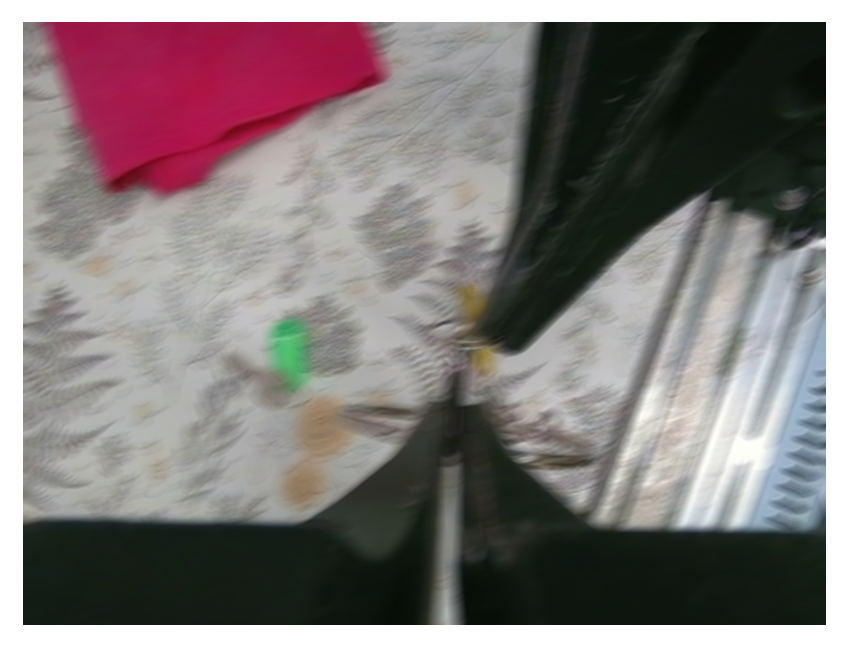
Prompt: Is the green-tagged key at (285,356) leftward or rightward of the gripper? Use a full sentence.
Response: The side of the gripper that the green-tagged key at (285,356) is on is the left.

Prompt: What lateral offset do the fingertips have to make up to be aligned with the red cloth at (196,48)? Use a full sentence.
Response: With respect to the gripper tips, the lateral displacement of the red cloth at (196,48) is 0.183 meters to the left.

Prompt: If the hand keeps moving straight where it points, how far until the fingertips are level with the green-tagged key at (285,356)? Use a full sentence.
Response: Only counting the approach direction, the green-tagged key at (285,356) is forward of the fingertip plane by 0.172 meters.

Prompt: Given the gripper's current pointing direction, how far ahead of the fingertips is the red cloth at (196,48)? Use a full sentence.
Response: The along-axis distance from the fingertips to the red cloth at (196,48) works out to 0.345 meters.

